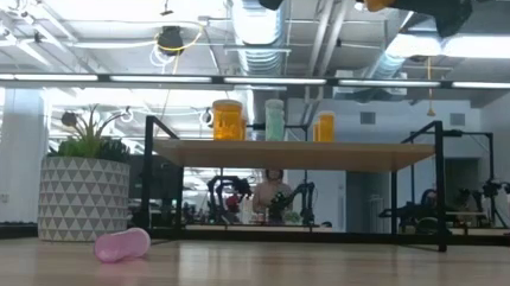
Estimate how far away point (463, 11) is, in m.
0.331
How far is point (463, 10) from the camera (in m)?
0.331
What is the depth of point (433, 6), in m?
0.298
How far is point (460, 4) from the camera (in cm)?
33.3
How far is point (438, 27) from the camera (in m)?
0.362
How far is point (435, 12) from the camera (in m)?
0.307
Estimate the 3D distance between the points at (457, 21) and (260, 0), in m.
0.184
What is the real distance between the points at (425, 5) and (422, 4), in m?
0.002
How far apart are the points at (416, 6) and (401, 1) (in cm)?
1.3
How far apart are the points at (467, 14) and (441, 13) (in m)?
0.038
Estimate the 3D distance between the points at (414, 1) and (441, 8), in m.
0.022
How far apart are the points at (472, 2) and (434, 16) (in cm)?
4.3
